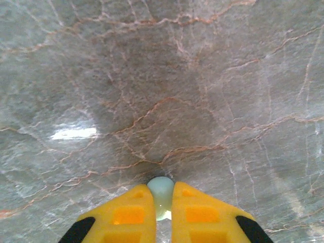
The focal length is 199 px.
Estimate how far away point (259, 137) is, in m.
0.09
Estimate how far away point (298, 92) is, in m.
0.08
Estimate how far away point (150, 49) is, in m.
0.07
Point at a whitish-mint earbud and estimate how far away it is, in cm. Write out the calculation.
Position in the image: (161, 187)
Edges: (158, 176), (168, 211)
Apparent span = √((168 - 158)² + (211 - 176)²) = 36 px
Physical span ≈ 1.7 cm
Distance = focal length × physical span / apparent span = 199 × 1.7 / 36 = 9.4 cm
